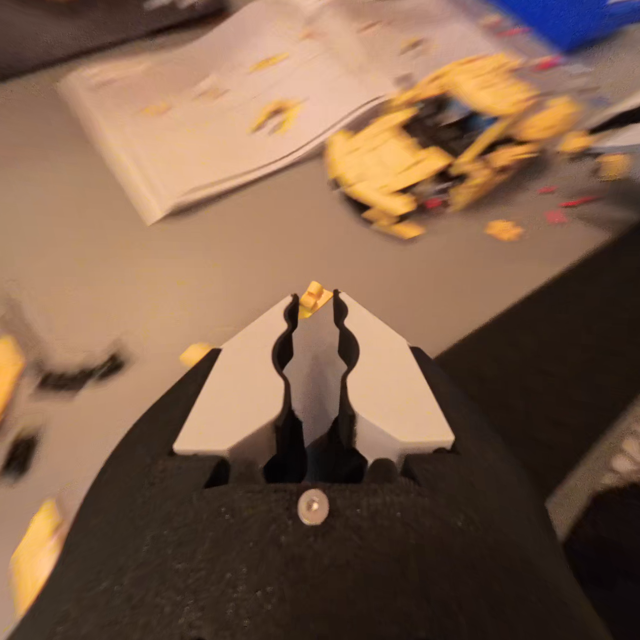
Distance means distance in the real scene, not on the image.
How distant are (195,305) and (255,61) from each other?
0.892 feet

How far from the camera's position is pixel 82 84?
249 millimetres

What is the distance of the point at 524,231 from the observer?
0.27 metres

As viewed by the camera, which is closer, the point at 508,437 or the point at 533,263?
the point at 508,437

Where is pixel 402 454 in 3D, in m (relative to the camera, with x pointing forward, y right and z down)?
(0.063, 0.019, 0.032)

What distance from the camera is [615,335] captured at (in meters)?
0.20

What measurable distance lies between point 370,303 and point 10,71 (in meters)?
0.38

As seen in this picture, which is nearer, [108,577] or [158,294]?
[108,577]

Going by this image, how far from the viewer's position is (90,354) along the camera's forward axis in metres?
0.17

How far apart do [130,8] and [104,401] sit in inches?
14.89

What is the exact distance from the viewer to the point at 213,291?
0.657ft

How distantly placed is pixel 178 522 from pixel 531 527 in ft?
0.21

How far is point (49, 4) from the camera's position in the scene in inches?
9.11

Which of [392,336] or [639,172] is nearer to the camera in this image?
[392,336]

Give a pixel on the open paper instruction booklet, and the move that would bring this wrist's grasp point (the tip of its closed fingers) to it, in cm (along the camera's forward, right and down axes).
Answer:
(214,114), offset (10.7, -10.2, -18.4)

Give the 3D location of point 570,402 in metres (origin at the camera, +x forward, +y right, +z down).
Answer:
(0.179, 0.167, 0.055)

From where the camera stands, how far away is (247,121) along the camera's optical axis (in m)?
0.26

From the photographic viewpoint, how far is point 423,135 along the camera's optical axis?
0.768 feet
